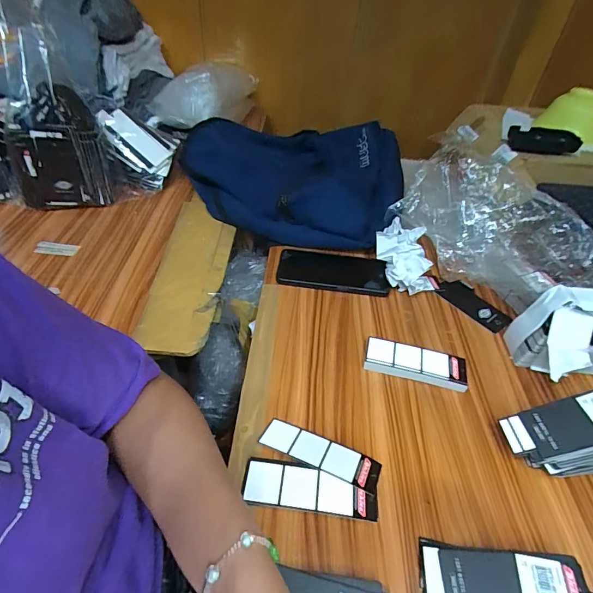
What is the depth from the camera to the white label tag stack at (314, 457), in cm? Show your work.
Edge pixels: (265, 429), (378, 478)
Real size parallel to the image plane: about 12.2 cm
Size in pixels = sqrt((378 - 265)^2 + (478 - 429)^2) = 123 px
Focal length: about 370 px
Depth = focal length * real size / size in pixels = 370 * 12.2 / 123 = 36.7 cm
